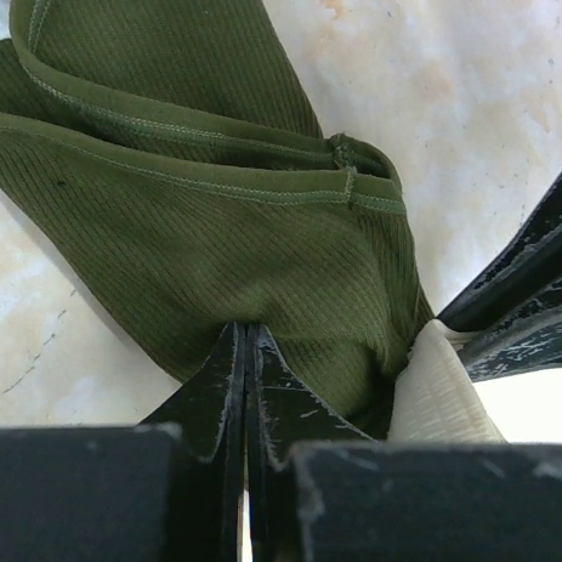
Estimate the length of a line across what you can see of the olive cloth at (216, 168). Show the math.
Actual size ~ 8.5 cm
Edges: (86, 283), (304, 92)
Apparent size = sqrt((304 - 86)**2 + (283 - 92)**2) = 290 px
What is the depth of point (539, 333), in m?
0.129
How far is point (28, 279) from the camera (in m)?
0.142
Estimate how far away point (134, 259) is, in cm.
13.9
